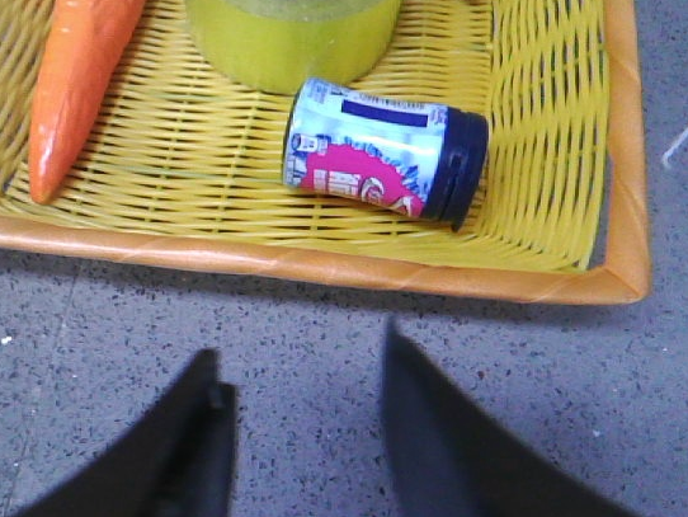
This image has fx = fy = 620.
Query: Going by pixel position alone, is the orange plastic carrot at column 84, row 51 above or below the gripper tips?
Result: Above
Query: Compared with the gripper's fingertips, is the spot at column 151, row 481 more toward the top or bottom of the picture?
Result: Bottom
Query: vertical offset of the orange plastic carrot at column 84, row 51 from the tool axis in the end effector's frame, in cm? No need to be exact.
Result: Up by 4 cm
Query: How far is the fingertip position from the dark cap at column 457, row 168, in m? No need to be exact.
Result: ~0.15 m
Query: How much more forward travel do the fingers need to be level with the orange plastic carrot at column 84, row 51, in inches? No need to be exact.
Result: ~8 in
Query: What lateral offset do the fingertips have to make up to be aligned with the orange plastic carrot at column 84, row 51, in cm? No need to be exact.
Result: Left by 10 cm
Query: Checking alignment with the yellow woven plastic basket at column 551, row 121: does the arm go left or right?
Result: Right
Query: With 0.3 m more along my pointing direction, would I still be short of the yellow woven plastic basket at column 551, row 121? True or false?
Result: False
